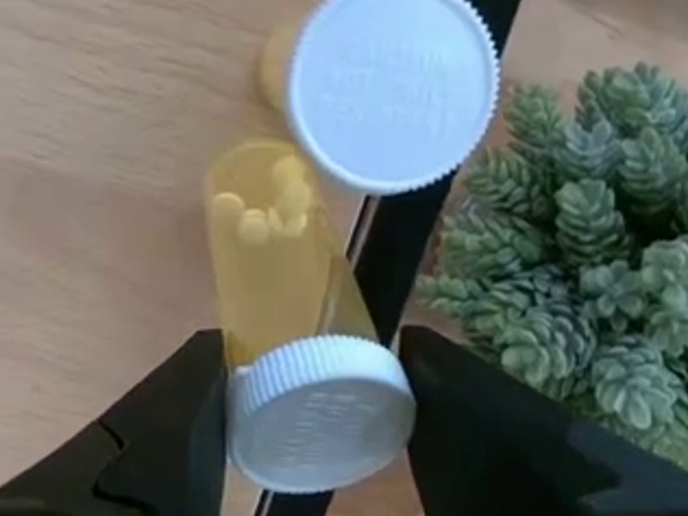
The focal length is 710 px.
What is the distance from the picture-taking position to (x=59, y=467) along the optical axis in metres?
0.062

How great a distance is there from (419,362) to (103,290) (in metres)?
0.080

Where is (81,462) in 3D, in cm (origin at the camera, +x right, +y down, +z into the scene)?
(-2.4, 1.9, 6.3)

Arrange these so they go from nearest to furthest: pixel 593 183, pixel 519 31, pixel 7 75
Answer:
pixel 7 75, pixel 593 183, pixel 519 31

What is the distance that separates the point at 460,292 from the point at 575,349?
0.040 metres

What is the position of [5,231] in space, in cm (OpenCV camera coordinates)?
(-7.0, -0.5, 13.9)

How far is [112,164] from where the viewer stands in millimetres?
140

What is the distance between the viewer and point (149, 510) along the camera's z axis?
5.7 cm

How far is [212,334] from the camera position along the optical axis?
0.332ft

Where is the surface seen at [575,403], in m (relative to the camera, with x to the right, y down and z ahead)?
(0.069, 0.044, 0.225)

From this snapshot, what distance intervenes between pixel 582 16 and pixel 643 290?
0.150 meters

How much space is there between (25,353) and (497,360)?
0.457 feet

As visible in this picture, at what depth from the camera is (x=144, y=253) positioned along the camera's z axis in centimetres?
14.7

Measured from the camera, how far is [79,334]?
0.489ft

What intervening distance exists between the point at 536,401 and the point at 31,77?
0.109 metres

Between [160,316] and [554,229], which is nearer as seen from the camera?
[160,316]

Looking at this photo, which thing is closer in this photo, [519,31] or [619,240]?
[619,240]

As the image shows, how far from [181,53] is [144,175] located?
0.026m

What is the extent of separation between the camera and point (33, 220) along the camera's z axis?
14.0 centimetres

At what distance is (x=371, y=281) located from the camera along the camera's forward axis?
4.89 inches

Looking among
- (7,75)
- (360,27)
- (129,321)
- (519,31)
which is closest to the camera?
(360,27)

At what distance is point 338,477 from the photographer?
3.91 inches

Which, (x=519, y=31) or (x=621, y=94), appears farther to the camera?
(x=519, y=31)
